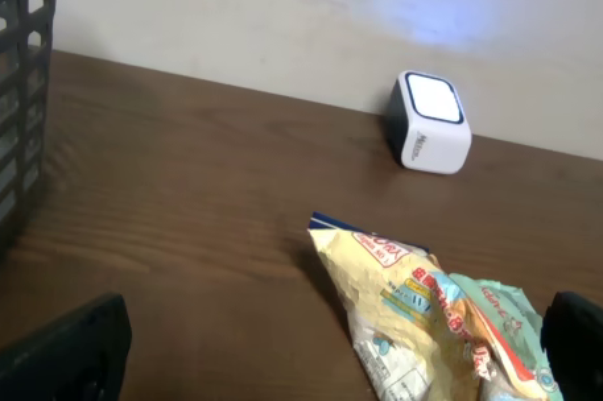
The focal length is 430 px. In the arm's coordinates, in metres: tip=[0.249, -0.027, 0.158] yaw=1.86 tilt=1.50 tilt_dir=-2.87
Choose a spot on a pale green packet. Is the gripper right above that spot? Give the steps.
Pale green packet: at (499, 300)
Spot straight below the gripper: below the picture
Offset right in the picture ~ 0.146 m
Offset up in the picture ~ 0.134 m
Picture right, in the arm's axes = (cos(yaw), sin(yaw)) = (cos(1.86), sin(1.86)) = (-0.285, 0.958)
Picture up, in the arm's axes = (-sin(yaw), cos(yaw)) = (-0.958, -0.285)
Move = offset right * picture right + offset up * picture up = 0.146 * (-0.285, 0.958) + 0.134 * (-0.958, -0.285) = (-0.170, 0.102) m
Target = tip + move = (0.249, -0.027) + (-0.170, 0.102) = (0.079, 0.075) m
Length of the move = sqrt((-0.170)**2 + 0.102**2) = 0.198 m
Lined up (within 0.02 m)? 0.198 >= 0.02, so no
